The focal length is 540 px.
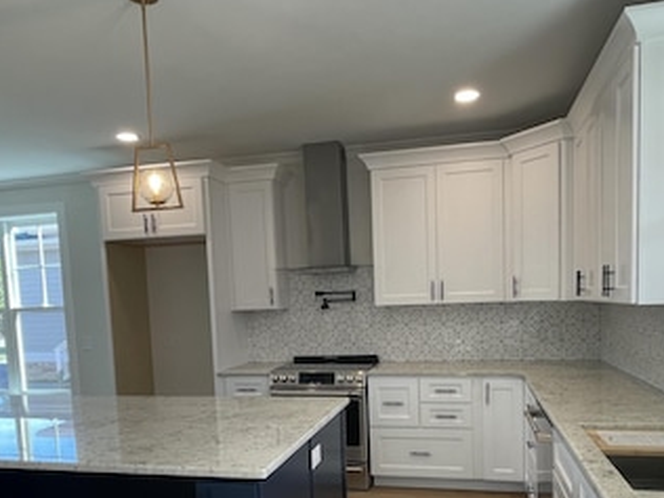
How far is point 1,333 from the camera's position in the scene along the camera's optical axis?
5494mm

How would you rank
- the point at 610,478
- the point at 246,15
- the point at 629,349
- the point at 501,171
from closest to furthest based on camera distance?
1. the point at 610,478
2. the point at 246,15
3. the point at 629,349
4. the point at 501,171

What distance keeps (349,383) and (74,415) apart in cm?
188

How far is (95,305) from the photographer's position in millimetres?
5183

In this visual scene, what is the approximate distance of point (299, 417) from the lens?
2.30m

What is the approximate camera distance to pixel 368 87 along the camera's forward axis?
3.39m

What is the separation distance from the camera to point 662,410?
217 cm

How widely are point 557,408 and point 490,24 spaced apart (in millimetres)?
1790

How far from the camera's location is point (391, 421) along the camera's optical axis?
3712 mm

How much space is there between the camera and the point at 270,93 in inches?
135

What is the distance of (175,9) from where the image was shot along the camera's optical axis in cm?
251

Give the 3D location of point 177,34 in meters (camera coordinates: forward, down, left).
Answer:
(2.72, -0.94, 0.70)

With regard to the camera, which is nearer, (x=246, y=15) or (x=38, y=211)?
(x=246, y=15)

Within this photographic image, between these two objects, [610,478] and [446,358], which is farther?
[446,358]

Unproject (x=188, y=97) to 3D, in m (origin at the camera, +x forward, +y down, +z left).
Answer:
(3.46, -0.85, 0.85)

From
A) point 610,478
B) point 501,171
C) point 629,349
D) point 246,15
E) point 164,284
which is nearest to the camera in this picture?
point 610,478

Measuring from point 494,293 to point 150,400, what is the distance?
245 centimetres

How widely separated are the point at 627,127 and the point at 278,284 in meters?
2.84

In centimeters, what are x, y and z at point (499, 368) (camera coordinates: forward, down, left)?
(368, 87, -120)

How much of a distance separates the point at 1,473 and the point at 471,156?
349 cm

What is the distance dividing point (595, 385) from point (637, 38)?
67.3 inches

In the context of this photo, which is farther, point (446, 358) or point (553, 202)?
point (446, 358)

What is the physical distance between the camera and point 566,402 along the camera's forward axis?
8.01 ft
